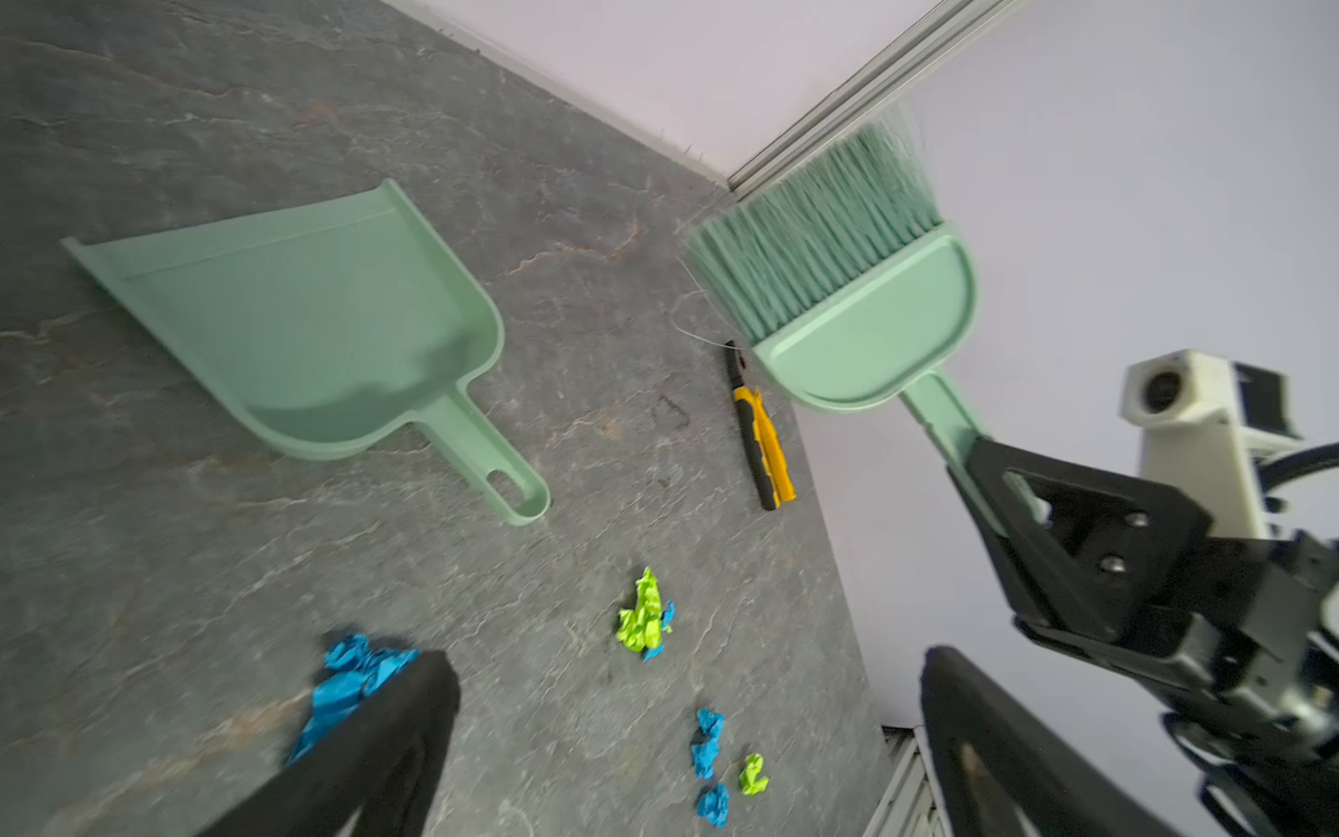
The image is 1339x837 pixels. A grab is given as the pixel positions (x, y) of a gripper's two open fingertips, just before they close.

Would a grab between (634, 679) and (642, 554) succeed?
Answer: Yes

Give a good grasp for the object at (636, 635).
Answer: [[626, 675], [661, 571]]

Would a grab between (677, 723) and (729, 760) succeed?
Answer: Yes

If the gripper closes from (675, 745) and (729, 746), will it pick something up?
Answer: Yes

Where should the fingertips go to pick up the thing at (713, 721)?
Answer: [[680, 735], [725, 746]]

